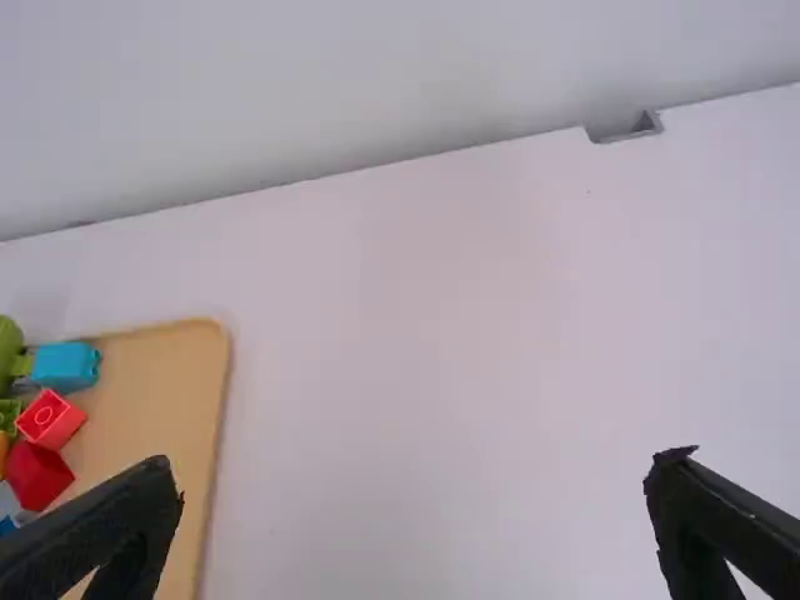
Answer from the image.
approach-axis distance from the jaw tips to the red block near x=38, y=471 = 17 centimeters
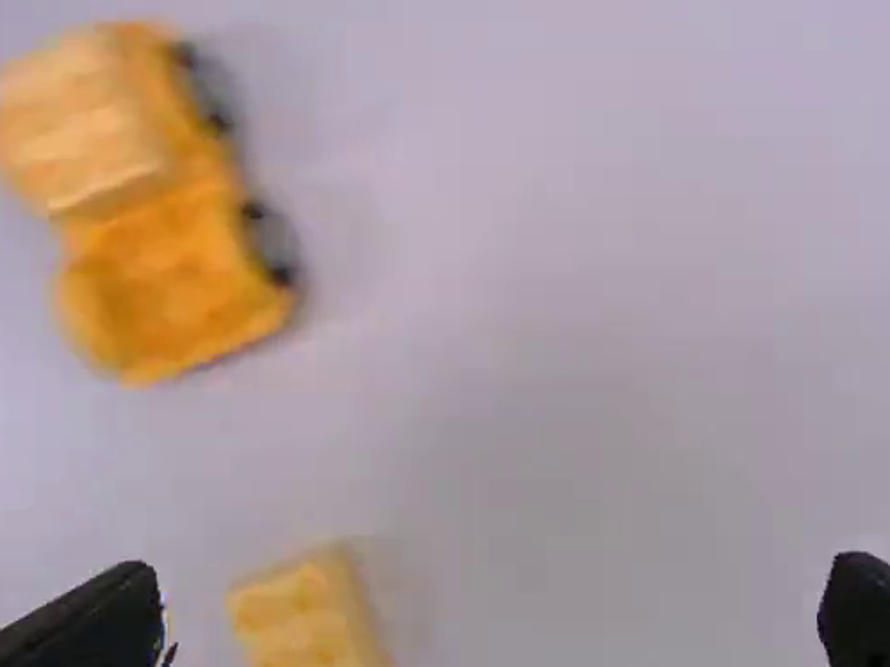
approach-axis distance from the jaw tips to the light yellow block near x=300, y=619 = 7 centimeters
